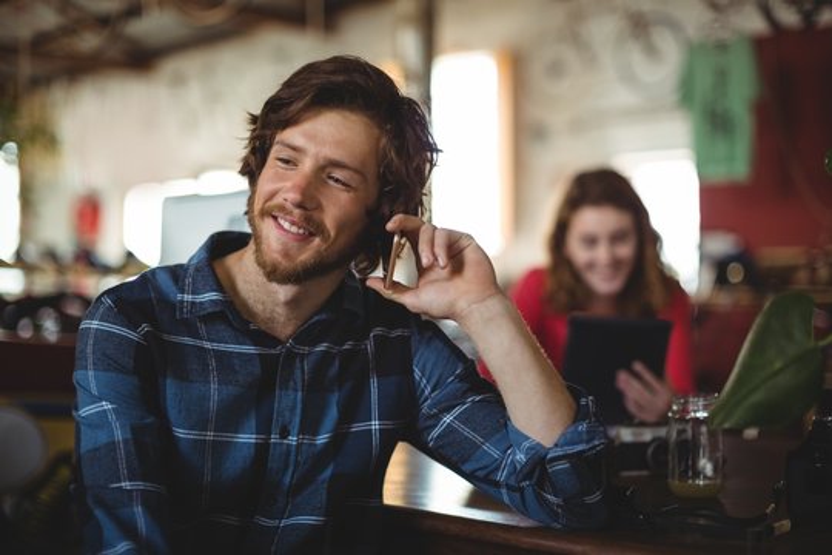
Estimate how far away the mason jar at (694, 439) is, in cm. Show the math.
Edge pixels: (694, 395), (694, 497)
True size ≈ 15.9 cm
Size in pixels = 497 − 395 = 102 px
Focal length ≈ 1030 px
Depth = focal length × true size / size in pixels = 1030 × 15.9 / 102 = 160.6 cm
